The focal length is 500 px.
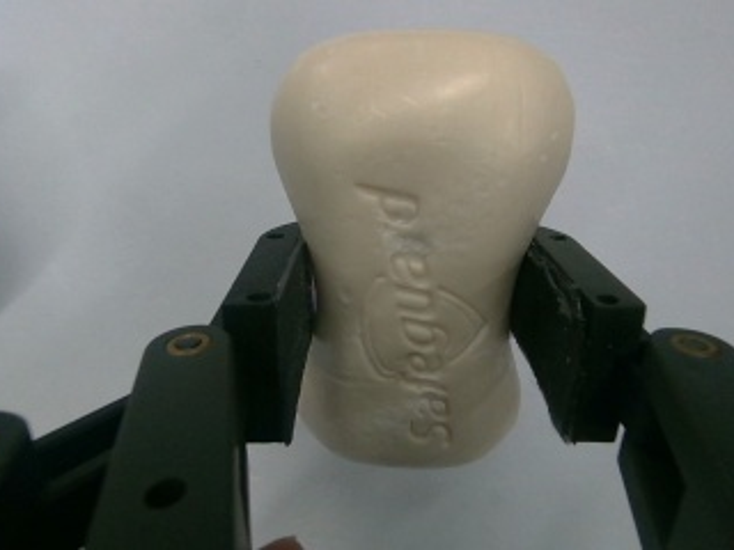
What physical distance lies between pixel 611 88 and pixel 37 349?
0.222 meters

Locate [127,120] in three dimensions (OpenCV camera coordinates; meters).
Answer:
(-0.086, -0.056, 0.180)

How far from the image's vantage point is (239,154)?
17.8cm

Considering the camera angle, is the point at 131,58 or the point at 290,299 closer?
the point at 290,299

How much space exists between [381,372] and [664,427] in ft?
0.161

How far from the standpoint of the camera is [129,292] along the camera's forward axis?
0.557ft

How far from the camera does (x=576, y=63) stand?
182mm

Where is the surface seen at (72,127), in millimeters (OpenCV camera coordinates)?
(-106, -53, 180)

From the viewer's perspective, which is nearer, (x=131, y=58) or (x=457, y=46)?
(x=457, y=46)

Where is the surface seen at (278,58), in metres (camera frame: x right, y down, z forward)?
(-0.033, -0.080, 0.184)

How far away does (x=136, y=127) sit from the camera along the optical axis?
0.180 m

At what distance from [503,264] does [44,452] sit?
0.253 ft

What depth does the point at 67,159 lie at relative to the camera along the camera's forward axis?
0.584 ft

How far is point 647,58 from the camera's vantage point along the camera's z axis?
0.183 meters

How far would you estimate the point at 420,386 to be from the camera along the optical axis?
9.7 cm

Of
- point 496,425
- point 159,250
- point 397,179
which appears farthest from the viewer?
point 159,250

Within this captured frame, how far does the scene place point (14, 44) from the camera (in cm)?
18.6

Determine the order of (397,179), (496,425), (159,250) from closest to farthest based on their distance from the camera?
(397,179), (496,425), (159,250)

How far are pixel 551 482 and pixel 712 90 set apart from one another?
0.154 metres

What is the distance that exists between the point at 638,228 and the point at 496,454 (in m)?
0.093

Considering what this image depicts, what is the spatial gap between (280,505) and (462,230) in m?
0.117

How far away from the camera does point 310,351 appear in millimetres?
106

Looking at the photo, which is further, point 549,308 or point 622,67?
point 622,67
